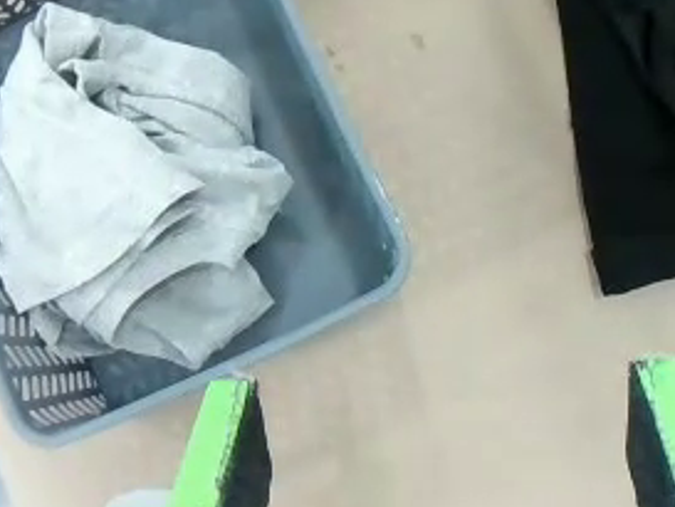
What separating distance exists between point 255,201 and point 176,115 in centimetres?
7.0

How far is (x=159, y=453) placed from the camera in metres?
0.556

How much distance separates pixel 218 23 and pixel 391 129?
0.450ft

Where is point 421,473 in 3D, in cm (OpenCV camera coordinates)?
(4.9, 13.6, 54.0)

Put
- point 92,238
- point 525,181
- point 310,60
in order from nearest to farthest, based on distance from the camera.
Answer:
point 310,60 → point 92,238 → point 525,181

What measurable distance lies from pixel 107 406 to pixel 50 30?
0.768 ft

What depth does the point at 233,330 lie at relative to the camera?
21.19 inches

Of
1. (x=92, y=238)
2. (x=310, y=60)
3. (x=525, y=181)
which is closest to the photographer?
(x=310, y=60)

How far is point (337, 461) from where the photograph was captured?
1.788 feet

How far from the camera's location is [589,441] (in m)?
0.532

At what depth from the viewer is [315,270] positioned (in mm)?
555

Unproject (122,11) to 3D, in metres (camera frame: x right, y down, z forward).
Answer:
(-0.150, -0.162, 0.588)

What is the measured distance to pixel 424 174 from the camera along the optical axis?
1.836 ft

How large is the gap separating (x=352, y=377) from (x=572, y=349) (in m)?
0.136

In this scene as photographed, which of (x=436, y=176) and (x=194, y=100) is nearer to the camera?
(x=194, y=100)

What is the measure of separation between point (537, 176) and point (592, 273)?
0.230 feet

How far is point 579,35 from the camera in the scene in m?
0.544

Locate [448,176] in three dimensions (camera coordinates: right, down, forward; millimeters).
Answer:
(70, -48, 558)

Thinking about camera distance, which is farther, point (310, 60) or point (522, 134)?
point (522, 134)

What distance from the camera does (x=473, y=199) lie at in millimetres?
555

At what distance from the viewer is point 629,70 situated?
53.3 cm

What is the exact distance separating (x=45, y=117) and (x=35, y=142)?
1.5cm

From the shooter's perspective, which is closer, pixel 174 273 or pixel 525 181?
pixel 174 273
